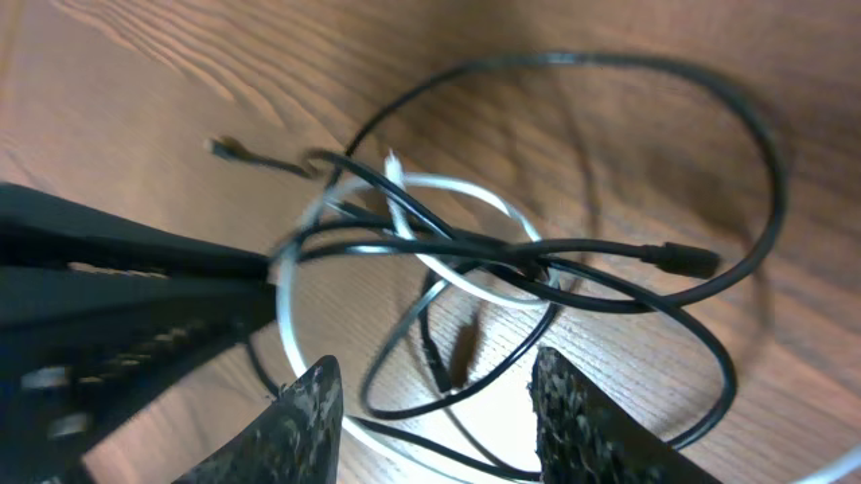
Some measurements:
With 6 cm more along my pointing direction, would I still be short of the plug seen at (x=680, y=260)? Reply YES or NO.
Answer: YES.
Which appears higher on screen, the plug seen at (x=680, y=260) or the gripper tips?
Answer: The plug seen at (x=680, y=260).
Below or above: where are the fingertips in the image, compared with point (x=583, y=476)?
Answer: Above.
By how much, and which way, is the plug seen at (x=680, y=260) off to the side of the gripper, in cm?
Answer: 10.4 cm to the right.
